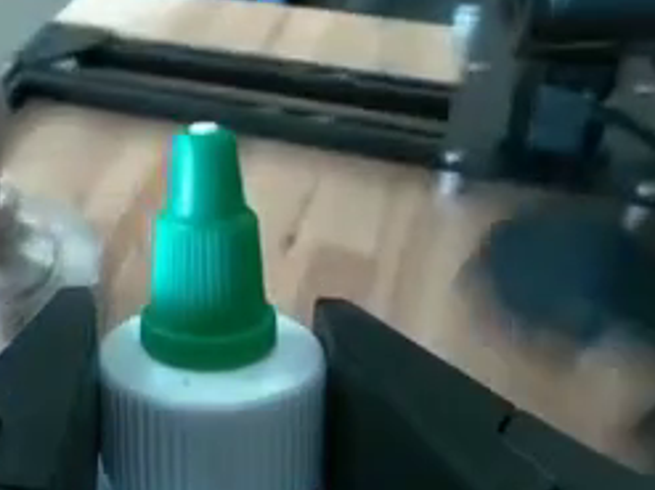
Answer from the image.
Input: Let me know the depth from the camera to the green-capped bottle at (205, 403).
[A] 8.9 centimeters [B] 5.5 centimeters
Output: A
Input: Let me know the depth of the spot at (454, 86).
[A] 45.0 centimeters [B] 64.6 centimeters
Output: B
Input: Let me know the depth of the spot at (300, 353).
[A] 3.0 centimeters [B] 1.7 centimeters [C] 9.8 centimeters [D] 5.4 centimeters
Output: C
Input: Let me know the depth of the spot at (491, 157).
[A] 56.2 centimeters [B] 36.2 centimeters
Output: A
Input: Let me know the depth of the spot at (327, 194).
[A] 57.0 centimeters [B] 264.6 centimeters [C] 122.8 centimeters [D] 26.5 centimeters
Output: A
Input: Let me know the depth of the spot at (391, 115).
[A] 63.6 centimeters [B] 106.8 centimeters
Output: A
